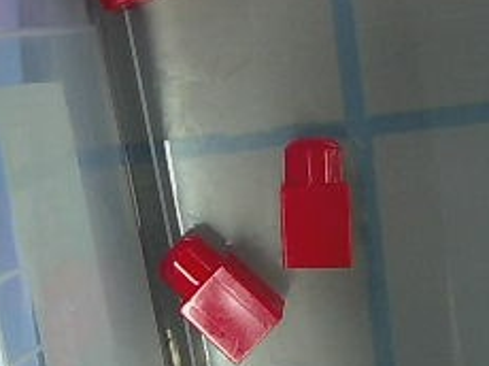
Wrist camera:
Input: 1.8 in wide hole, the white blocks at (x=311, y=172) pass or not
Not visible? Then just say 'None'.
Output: None
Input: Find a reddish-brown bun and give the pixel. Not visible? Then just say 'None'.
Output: None
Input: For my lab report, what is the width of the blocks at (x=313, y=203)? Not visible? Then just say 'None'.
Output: I'd estimate 1.2 in.
